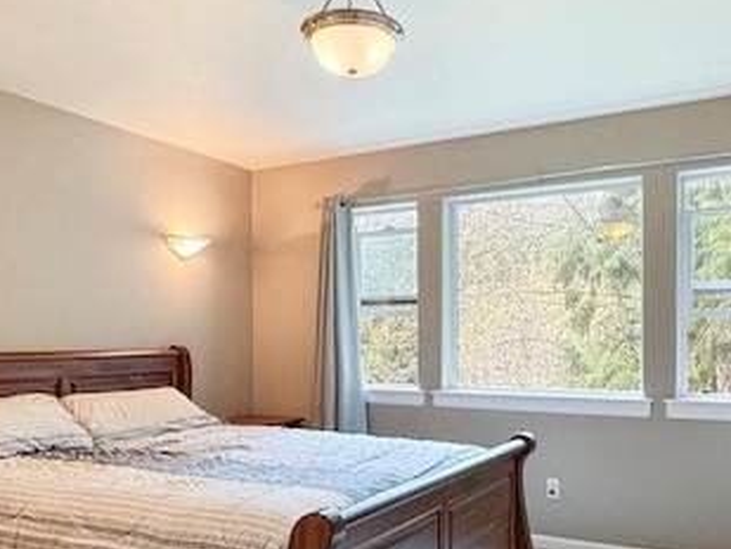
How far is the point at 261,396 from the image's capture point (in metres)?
5.09

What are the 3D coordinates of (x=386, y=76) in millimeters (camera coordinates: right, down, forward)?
(113, -956, 3503)

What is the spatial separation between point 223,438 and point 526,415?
69.7 inches

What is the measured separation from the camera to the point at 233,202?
200 inches

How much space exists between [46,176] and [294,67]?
152 cm

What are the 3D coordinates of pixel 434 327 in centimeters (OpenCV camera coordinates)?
(44, 35, 440)

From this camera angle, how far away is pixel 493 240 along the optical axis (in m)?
4.37

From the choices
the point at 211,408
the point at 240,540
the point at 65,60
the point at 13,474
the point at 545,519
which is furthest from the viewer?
the point at 211,408

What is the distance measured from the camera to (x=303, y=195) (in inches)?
196

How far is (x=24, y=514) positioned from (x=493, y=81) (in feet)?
9.13

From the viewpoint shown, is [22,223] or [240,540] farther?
[22,223]

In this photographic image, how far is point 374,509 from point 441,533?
57 cm

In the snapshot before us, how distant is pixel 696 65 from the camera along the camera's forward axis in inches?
129

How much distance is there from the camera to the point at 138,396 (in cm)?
381

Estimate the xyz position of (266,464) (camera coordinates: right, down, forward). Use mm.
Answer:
(-399, 781, 2804)

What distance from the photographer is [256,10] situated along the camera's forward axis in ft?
9.24

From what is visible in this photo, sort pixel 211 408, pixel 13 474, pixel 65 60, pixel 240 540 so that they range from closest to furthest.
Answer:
1. pixel 240 540
2. pixel 13 474
3. pixel 65 60
4. pixel 211 408

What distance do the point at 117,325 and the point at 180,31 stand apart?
1871 millimetres

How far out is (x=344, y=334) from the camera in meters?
4.53

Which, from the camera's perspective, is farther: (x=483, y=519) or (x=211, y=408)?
(x=211, y=408)

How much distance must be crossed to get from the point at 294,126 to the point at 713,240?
2457 millimetres

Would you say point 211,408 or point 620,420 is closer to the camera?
point 620,420

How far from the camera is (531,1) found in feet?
8.87
